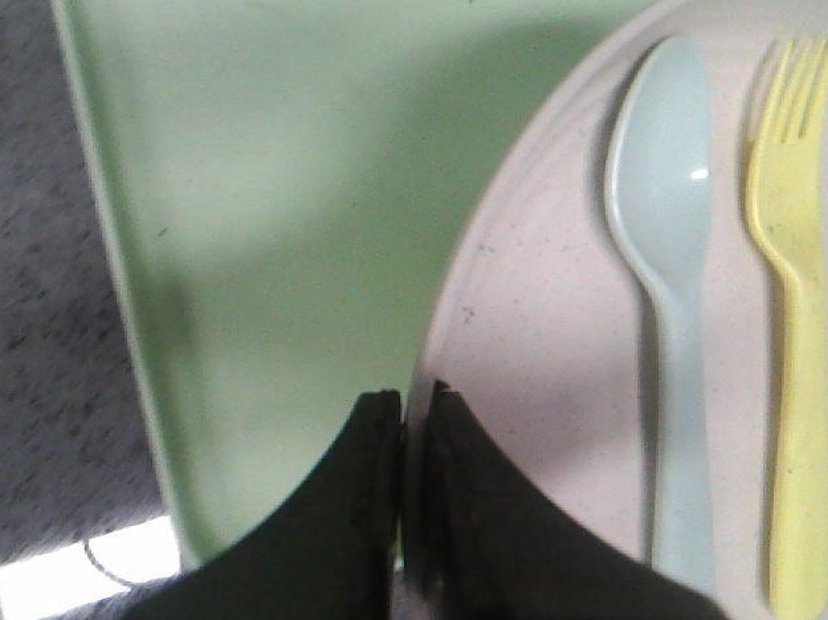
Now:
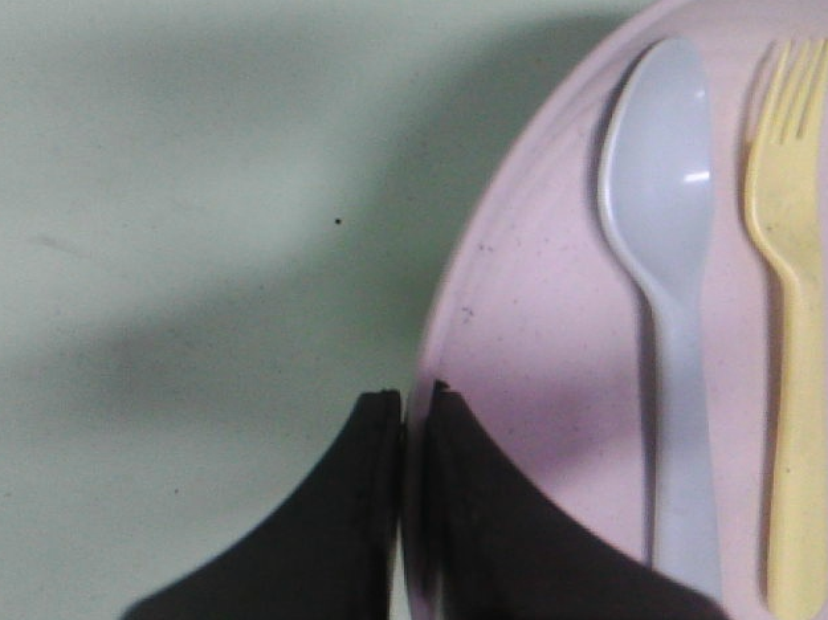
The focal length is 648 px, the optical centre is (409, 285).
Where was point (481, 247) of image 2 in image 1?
moved
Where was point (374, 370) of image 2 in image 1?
[498, 119]
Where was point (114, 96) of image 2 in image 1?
out of view
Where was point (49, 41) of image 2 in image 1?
out of view
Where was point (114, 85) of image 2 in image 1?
out of view
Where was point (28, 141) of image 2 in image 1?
out of view
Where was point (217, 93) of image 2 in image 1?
out of view
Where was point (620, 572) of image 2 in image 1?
on the gripper
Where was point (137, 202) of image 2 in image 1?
out of view
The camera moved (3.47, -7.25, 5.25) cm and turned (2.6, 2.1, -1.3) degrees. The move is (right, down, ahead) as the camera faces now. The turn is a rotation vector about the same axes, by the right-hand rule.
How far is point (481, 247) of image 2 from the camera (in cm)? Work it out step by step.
Match in image 1: it moved, so can't triangulate
Depth ~ 14.2 cm
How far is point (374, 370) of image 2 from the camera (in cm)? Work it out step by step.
Match in image 1: (498, 119)
Lens distortion: small
With the camera's turn undone = (498, 119) rotated by (-2.6, -2.1, 1.3) degrees = (476, 152)
Disparity in y = 152 - 370 = -218 px
Pixels from centre = 152 - 285 = -133 px
Depth = (focal length * move down - pixels from centre * move ahead) / disparity = (648 * (-7.25) - (-133) * 5.25) / (-218) = (-4698 - (-698.25)) / (-218) = -3999.75 / (-218) = 18.3 cm
